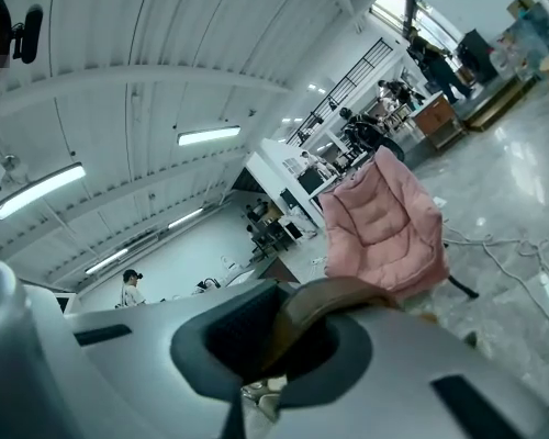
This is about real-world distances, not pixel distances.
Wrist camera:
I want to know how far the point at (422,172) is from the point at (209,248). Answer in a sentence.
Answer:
The distance from the point at (422,172) to the point at (209,248) is 553.0 centimeters.
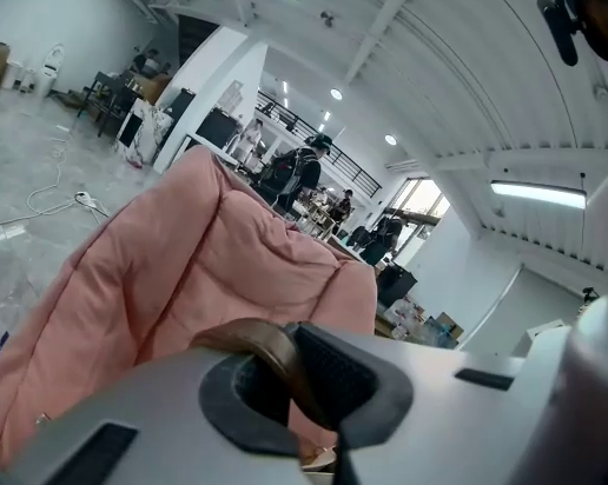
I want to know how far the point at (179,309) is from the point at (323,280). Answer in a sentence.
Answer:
The distance from the point at (179,309) to the point at (323,280) is 35.6 centimeters.
